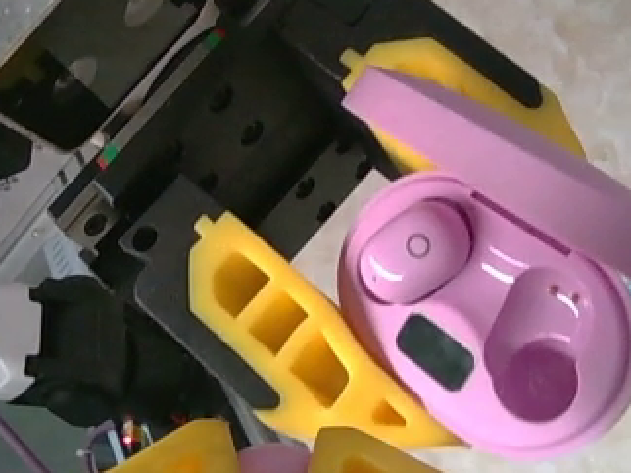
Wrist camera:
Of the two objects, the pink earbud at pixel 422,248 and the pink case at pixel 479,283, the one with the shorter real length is the pink earbud.
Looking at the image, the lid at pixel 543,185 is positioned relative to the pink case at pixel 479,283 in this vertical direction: up.
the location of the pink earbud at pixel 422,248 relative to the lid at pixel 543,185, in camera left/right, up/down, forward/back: 0.8 centimetres left, 1.2 centimetres down and 4.0 centimetres forward
